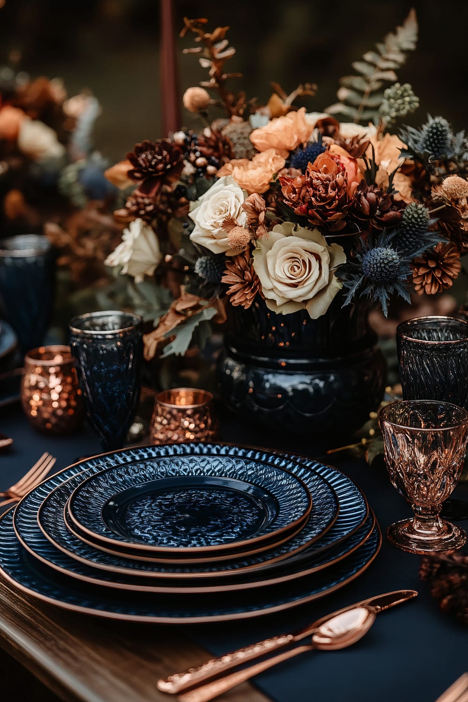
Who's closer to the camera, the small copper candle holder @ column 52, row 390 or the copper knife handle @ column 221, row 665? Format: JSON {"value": "copper knife handle"}
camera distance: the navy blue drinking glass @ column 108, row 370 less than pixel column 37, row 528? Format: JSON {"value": false}
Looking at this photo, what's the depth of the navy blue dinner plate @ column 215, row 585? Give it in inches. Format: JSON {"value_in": 32.4}
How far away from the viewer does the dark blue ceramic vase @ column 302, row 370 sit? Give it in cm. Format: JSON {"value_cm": 106.4}
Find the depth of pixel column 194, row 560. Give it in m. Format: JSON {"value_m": 0.829}
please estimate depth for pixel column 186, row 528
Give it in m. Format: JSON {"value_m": 0.889}
